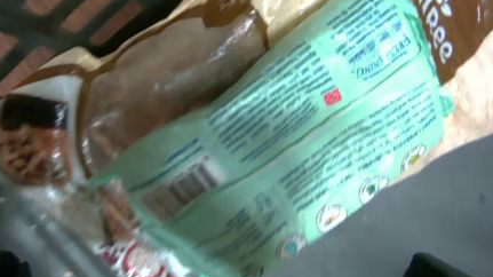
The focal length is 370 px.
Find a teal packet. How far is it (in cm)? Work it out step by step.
Pixel: (251, 175)
Edges: (155, 244), (426, 41)
Span in the image = √((426 − 155)² + (244 − 41)²) = 339 px
Real span ≈ 11.7 cm
Distance = focal length × real span ÷ span in the image = 370 × 11.7 ÷ 339 = 12.8 cm
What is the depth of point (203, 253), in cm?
13.5
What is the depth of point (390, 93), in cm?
12.5
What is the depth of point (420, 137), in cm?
13.5
